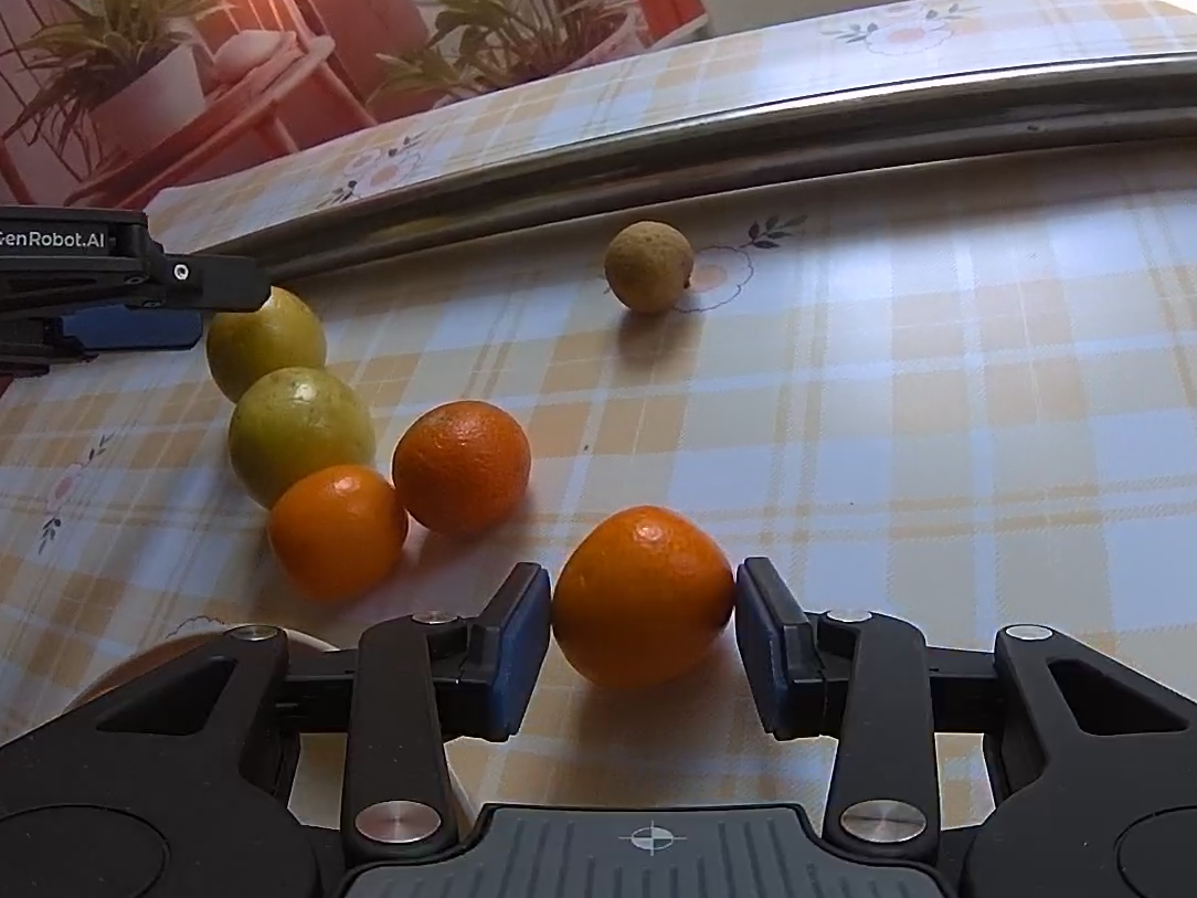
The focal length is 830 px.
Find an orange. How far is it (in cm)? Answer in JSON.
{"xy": [646, 593], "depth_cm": 13.3}
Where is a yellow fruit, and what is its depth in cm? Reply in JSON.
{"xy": [296, 424], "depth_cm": 22.8}
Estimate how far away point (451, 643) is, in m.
0.100
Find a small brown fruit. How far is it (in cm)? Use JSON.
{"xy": [653, 255], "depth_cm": 24.2}
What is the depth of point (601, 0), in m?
1.013
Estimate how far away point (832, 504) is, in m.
0.190
